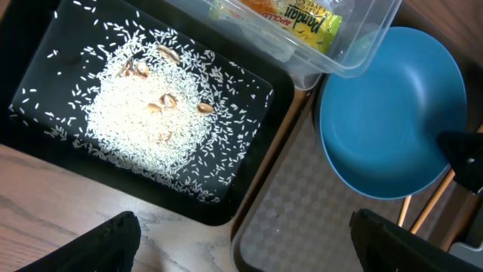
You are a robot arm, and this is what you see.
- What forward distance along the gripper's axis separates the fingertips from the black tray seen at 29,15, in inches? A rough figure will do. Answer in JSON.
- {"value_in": 7}
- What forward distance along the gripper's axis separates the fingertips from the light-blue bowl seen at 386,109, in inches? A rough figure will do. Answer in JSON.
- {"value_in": 10}
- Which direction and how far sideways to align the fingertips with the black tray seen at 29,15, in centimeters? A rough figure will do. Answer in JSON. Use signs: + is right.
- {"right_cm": -20}
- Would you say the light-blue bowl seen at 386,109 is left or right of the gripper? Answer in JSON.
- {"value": "right"}
